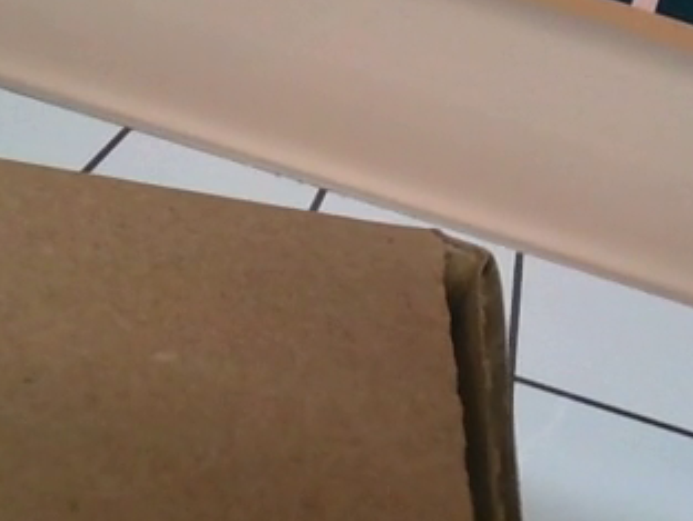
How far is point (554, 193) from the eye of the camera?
0.450m

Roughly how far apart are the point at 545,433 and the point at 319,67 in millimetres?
217

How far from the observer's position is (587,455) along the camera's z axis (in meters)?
0.318

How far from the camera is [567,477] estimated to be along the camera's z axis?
0.305 meters

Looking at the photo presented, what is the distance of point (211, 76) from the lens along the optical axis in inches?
17.93

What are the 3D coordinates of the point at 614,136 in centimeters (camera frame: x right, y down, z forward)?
(12.9, -5.9, 43.1)

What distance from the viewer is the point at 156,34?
1.480ft

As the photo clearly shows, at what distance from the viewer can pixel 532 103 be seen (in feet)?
1.416

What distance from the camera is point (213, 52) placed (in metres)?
0.450

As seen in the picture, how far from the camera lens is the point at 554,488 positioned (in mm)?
299

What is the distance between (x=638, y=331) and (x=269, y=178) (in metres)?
0.186

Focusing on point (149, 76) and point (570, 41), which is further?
point (149, 76)

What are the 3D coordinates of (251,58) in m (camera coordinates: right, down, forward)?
(-0.047, -0.099, 0.448)

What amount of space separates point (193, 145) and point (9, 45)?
0.111 m

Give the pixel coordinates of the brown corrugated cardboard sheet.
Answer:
[36,420]

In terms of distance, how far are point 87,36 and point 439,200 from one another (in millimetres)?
198
